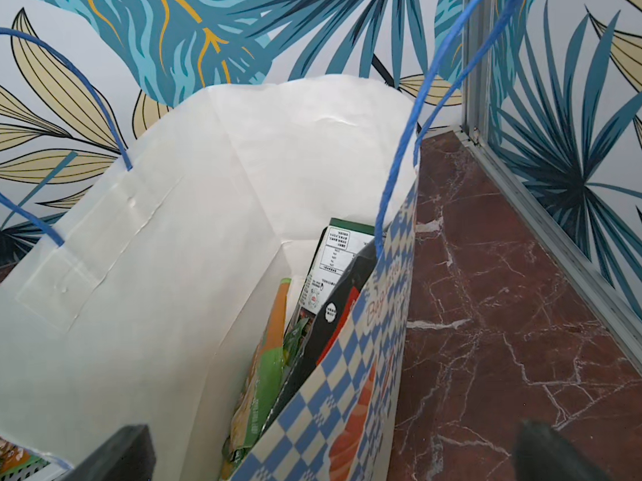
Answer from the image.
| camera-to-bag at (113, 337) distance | 28.4 cm |
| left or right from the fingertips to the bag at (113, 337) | left |
